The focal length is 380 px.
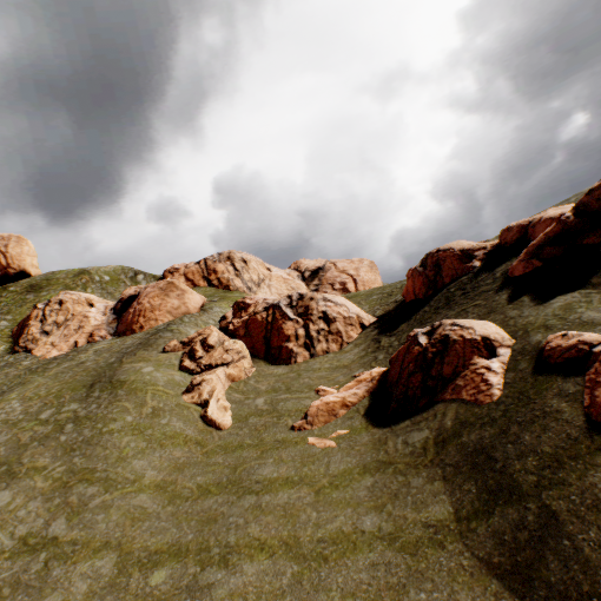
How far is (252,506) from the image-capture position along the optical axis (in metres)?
12.9

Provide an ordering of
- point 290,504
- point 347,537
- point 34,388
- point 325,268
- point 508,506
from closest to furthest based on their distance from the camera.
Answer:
point 508,506, point 347,537, point 290,504, point 34,388, point 325,268

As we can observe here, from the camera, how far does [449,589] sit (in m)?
8.17

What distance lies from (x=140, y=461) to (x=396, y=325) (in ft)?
61.9

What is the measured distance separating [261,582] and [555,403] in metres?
9.69

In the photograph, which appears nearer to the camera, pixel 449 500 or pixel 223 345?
pixel 449 500

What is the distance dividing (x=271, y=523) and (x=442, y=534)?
524 centimetres

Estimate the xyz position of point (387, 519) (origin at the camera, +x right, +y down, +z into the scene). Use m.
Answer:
(2.49, 6.38, 10.81)

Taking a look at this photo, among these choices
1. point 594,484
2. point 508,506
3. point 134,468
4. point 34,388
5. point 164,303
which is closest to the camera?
point 594,484

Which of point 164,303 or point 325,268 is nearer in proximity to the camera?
point 164,303

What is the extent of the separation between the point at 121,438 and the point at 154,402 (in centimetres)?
311

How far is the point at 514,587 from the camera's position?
7693 mm

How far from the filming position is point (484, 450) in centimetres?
1126

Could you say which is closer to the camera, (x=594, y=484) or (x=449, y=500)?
(x=594, y=484)

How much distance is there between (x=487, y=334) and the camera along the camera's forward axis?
1566 cm

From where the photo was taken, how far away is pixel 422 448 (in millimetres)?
13094

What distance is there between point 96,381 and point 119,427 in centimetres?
639

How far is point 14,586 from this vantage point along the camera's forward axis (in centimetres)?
1121

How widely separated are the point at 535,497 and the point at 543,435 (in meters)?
2.07

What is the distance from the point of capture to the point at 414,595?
8310 millimetres

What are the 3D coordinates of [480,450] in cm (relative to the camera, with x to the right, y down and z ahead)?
(532, 452, 1138)

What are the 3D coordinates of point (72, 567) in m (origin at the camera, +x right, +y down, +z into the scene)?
(-7.56, 8.86, 11.59)

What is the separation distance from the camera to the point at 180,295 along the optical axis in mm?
38128
